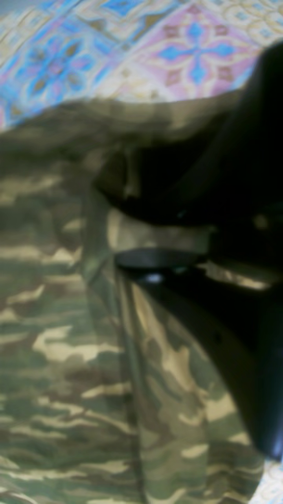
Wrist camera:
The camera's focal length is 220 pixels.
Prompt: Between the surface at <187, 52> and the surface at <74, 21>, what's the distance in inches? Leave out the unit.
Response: 4.5

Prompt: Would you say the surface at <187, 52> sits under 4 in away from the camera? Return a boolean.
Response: False

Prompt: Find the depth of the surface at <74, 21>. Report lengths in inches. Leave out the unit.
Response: 8.1

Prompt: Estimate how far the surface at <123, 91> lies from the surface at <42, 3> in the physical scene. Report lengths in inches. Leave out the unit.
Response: 4.8

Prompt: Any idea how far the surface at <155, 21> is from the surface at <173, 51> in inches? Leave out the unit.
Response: 1.3

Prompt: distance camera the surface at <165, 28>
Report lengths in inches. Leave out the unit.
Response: 8.0

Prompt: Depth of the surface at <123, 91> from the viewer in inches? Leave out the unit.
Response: 8.1

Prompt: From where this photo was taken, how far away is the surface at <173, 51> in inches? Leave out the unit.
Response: 8.0

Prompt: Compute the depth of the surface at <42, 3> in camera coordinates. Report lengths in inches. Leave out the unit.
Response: 8.2

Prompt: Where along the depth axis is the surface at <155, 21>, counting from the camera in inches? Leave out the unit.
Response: 8.0

